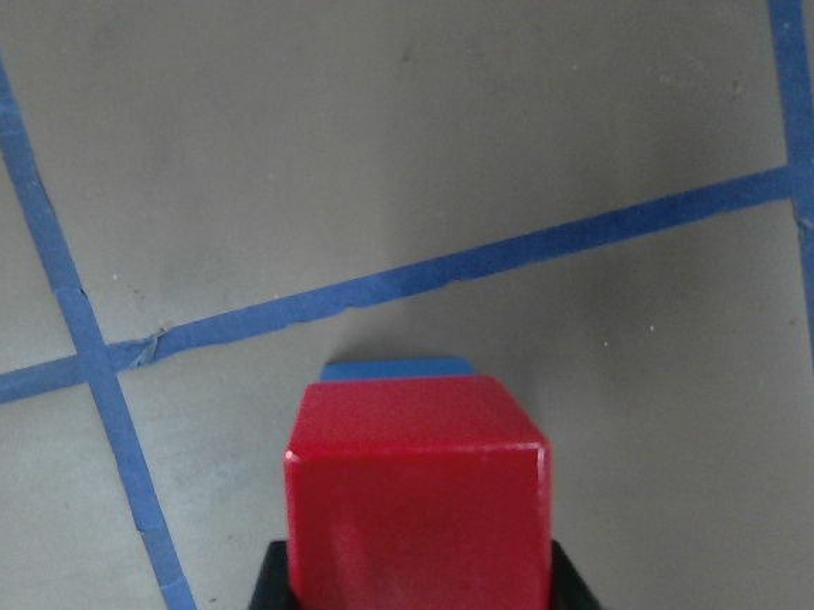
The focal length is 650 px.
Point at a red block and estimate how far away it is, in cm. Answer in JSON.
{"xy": [419, 476], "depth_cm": 12.1}
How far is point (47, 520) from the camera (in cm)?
23.2
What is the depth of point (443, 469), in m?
0.121
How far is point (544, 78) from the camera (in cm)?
20.2
